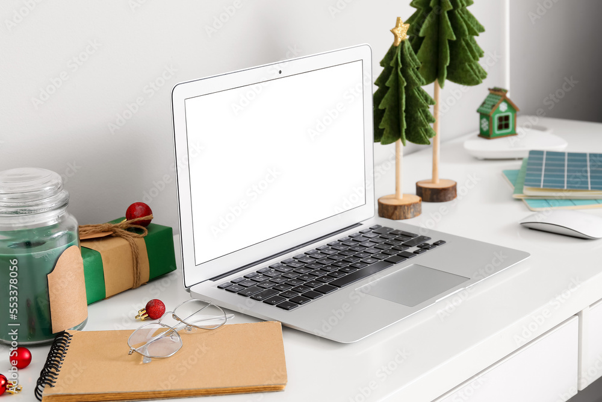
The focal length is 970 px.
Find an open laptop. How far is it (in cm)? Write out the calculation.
Pixel: (304, 204)
Edges: (184, 83), (413, 312)
Apparent size = √((413 − 184)² + (312 − 83)²) = 324 px
Real size ≈ 36.2 cm
Depth = focal length × real size / apparent size = 970 × 36.2 / 324 = 108.4 cm
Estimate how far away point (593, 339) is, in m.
1.067
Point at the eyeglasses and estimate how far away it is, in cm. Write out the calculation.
Pixel: (168, 335)
Edges: (129, 352), (219, 307)
Apparent size = √((219 − 129)² + (352 − 307)²) = 101 px
Real size ≈ 9.9 cm
Depth = focal length × real size / apparent size = 970 × 9.9 / 101 = 95.1 cm
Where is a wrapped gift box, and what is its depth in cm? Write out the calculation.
Pixel: (120, 261)
Edges: (84, 276), (172, 243)
Apparent size = √((172 − 84)² + (276 − 243)²) = 94 px
Real size ≈ 10.3 cm
Depth = focal length × real size / apparent size = 970 × 10.3 / 94 = 106.3 cm
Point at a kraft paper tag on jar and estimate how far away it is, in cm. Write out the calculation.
Pixel: (67, 291)
Edges: (64, 330), (71, 246)
Apparent size = √((71 − 64)² + (330 − 246)²) = 84 px
Real size ≈ 8.3 cm
Depth = focal length × real size / apparent size = 970 × 8.3 / 84 = 95.8 cm
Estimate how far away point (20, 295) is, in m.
0.931
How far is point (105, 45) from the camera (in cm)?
115.4
